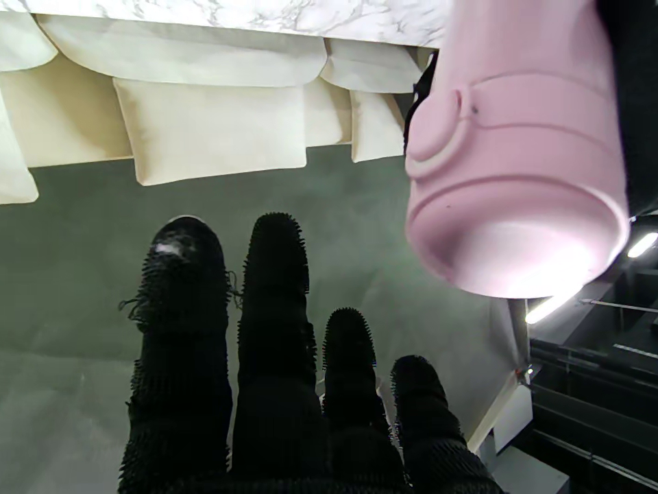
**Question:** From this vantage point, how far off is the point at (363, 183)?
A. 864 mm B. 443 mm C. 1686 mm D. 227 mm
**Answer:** A.

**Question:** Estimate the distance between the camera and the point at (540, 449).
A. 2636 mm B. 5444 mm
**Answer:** A.

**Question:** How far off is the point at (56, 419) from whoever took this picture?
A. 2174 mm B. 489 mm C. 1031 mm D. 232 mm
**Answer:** B.

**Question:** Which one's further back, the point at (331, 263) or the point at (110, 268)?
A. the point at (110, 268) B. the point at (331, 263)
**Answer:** B.

